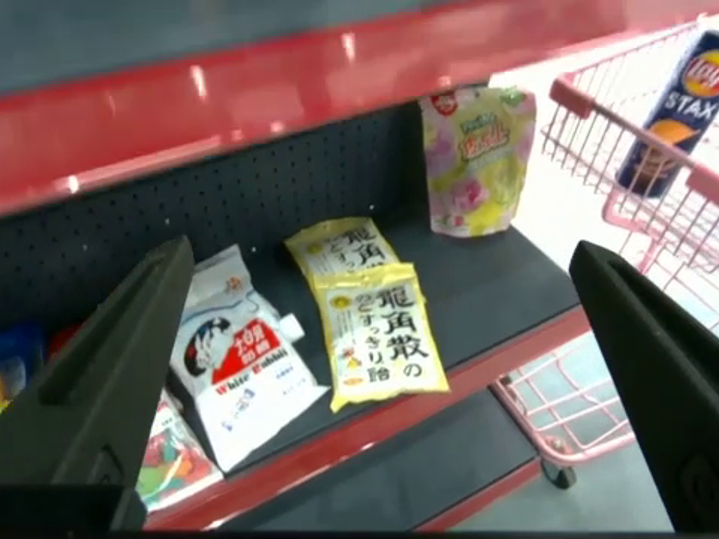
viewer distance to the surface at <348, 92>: 24.3 cm
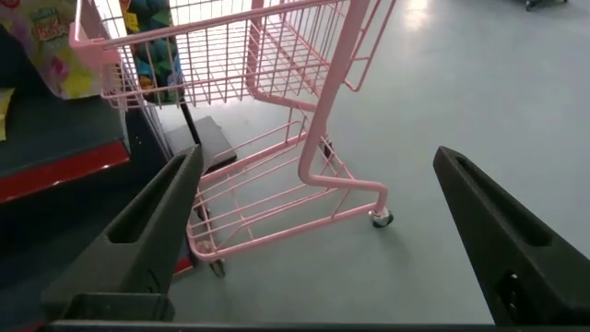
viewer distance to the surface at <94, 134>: 58.5 cm
